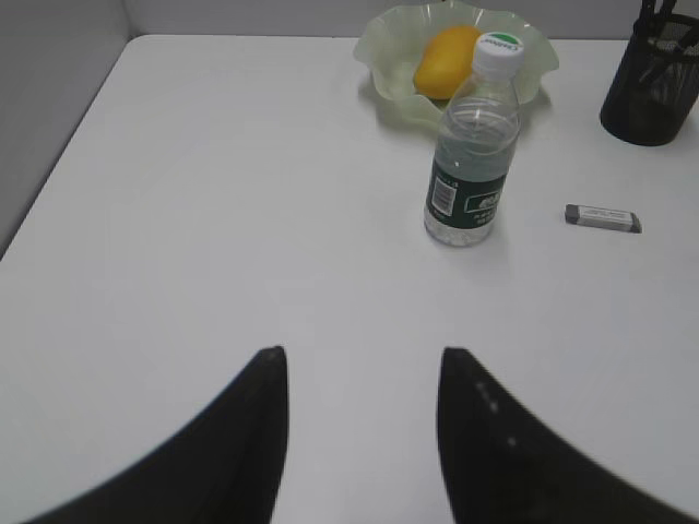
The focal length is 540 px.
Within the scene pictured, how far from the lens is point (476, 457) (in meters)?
0.089

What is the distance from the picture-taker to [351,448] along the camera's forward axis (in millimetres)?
345

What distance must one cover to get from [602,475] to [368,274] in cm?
36.5

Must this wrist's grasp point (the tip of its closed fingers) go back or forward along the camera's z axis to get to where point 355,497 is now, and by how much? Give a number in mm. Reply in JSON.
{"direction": "forward", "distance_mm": 206}

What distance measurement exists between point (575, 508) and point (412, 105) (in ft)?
1.648

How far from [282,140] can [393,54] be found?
0.177 meters

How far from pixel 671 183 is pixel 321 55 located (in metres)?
0.407

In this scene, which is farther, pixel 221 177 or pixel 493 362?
pixel 221 177

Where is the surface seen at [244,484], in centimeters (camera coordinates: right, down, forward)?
(-1.6, 3.7, 8.2)

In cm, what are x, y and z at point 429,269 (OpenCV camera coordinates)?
(6.6, 2.2, 44.1)

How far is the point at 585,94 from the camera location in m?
0.606

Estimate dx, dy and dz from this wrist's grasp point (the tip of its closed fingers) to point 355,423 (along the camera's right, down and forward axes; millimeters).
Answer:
(1, 84, 236)

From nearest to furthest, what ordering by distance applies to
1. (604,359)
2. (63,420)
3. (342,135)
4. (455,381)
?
(455,381), (63,420), (604,359), (342,135)

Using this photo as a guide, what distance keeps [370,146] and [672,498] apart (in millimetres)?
375

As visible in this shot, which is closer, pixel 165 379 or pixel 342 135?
pixel 165 379

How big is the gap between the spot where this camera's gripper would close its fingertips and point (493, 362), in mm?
288

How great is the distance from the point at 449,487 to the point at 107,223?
43.6cm

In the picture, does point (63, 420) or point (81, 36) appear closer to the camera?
point (63, 420)

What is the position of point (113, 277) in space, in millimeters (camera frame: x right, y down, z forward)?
(-189, 28, 433)

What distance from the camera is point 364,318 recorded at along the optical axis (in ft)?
1.342

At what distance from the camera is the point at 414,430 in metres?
0.353

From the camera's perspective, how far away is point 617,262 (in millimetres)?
447

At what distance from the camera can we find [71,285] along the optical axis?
1.404 ft

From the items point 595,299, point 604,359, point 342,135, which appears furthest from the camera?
point 342,135

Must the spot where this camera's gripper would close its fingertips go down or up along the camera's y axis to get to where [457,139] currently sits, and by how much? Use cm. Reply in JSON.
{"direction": "up", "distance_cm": 10.9}

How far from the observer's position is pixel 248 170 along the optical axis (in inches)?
20.47

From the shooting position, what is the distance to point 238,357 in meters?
0.387
